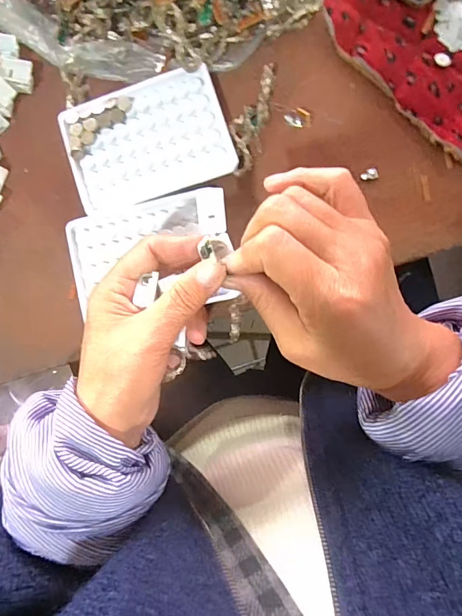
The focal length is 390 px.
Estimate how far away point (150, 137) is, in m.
0.322
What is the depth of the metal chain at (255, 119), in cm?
32.4
